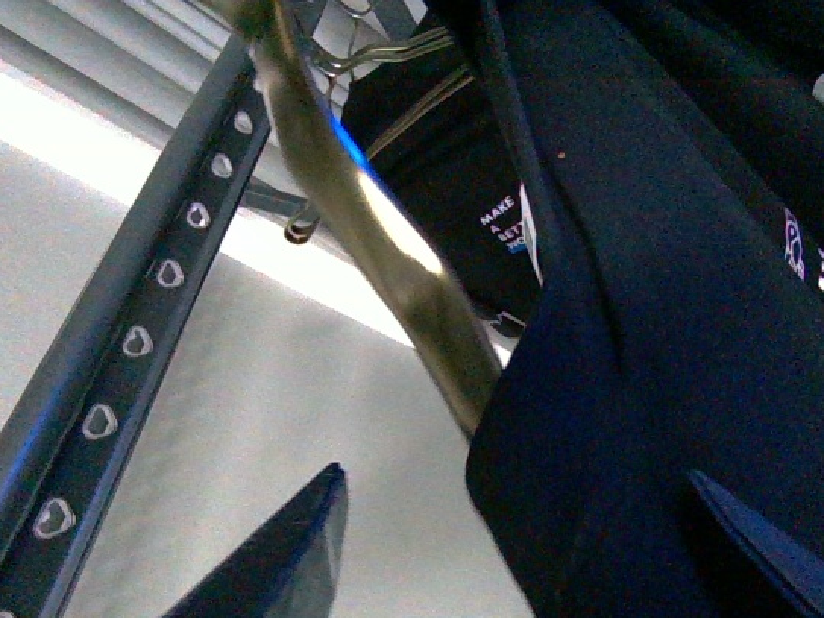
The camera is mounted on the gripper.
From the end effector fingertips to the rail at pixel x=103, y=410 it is 0.339 m.
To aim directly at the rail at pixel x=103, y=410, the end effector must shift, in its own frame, down.
